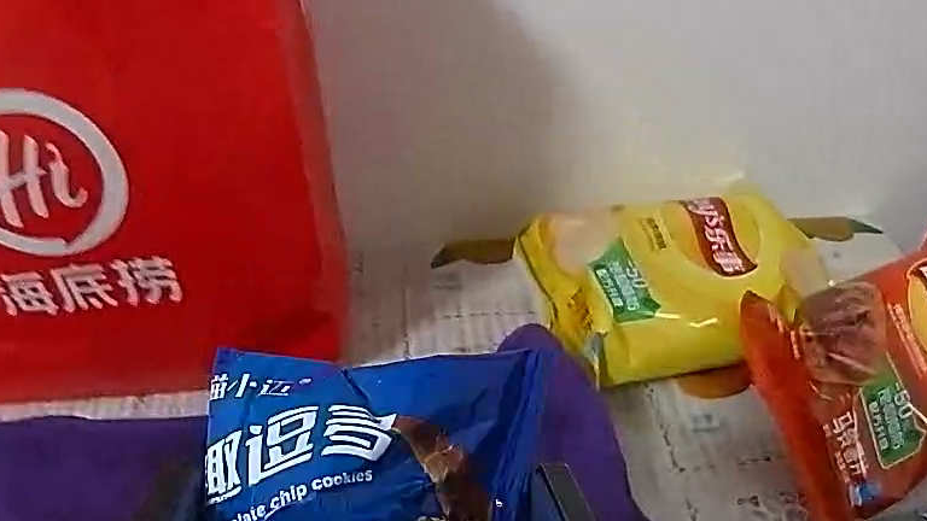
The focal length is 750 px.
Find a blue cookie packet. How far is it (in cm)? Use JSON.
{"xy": [362, 495], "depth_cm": 10.5}
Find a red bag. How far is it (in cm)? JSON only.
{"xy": [47, 76], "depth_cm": 24.5}
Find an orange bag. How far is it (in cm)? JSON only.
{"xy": [879, 370], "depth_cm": 27.9}
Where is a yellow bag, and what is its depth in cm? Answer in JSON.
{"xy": [643, 288], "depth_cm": 34.0}
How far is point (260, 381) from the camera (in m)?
0.118
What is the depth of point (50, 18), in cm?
22.9
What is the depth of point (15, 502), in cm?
32.2
